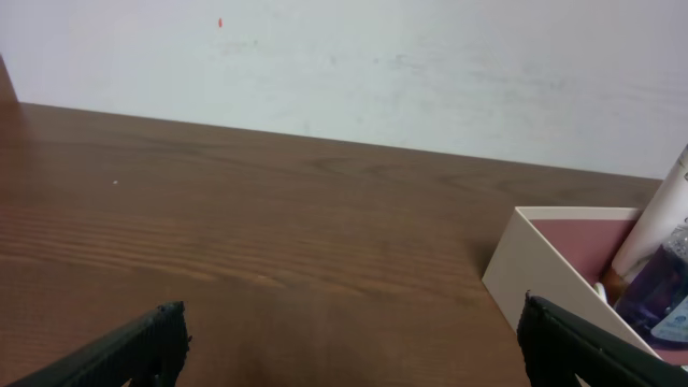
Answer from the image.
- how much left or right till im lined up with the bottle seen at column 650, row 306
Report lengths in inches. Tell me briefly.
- Close to 10.1 in to the right.
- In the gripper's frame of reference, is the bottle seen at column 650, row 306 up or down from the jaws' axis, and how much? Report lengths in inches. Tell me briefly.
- Shift 5.6 in down.
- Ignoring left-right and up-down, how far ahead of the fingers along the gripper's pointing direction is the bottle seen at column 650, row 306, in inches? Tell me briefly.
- 5.9 in more.
